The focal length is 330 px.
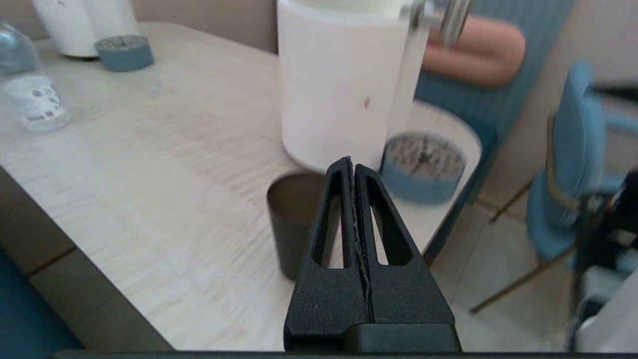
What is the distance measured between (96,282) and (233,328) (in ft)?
3.915

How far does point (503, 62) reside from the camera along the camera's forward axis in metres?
1.135

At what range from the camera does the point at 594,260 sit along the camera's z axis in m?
0.494

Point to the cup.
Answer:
[292, 219]

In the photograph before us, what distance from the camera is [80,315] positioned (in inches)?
44.24

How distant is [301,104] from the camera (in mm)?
473

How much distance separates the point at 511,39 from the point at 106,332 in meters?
1.683

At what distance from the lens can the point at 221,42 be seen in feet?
3.586

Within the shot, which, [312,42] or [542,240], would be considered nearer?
[312,42]

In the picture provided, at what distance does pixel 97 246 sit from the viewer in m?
0.418

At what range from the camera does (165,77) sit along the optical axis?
0.854 m

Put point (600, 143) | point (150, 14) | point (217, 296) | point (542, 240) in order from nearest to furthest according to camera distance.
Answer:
1. point (217, 296)
2. point (600, 143)
3. point (542, 240)
4. point (150, 14)

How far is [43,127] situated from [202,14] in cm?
87.9

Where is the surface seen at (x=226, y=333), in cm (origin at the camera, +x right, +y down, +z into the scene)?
(-9.8, 15.8, 33.7)

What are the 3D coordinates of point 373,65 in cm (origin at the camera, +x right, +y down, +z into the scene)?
(6.5, -14.3, 39.9)

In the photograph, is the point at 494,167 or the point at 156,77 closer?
the point at 156,77

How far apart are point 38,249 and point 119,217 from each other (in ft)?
3.483

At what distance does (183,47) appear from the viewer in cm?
103.5
